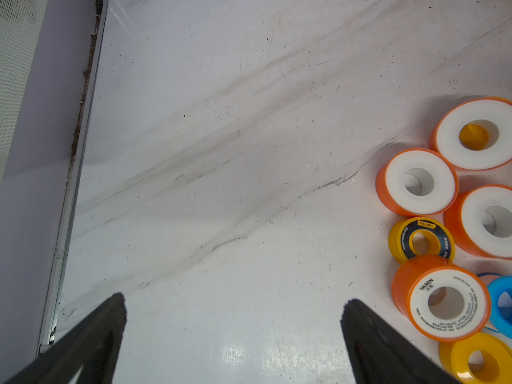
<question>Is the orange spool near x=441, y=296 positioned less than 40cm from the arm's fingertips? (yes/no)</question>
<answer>Yes.</answer>
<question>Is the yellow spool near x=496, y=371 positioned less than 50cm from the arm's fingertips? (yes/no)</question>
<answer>Yes.</answer>
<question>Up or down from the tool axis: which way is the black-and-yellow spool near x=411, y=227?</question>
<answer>Down.</answer>
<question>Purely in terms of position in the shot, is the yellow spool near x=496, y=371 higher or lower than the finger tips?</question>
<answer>Lower.</answer>
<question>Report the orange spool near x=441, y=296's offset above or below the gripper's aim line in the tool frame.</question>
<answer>10.6cm down.</answer>
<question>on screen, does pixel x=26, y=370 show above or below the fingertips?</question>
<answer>Below.</answer>
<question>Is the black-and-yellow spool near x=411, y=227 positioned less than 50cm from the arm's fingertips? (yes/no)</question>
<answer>Yes.</answer>
